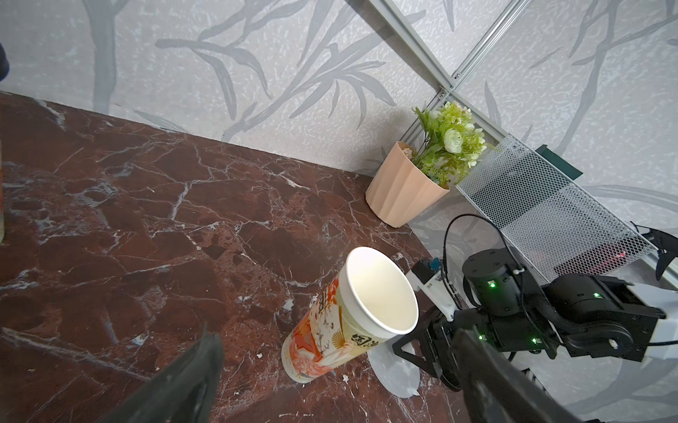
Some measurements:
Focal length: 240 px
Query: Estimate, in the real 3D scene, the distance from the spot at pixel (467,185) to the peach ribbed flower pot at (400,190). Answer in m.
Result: 0.197
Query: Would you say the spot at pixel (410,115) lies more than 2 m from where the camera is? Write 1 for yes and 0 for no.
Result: 0
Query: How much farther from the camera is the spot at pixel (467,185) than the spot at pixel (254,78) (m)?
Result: 0.181
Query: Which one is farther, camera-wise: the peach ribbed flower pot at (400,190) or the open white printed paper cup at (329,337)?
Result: peach ribbed flower pot
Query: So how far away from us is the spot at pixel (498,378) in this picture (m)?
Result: 0.069
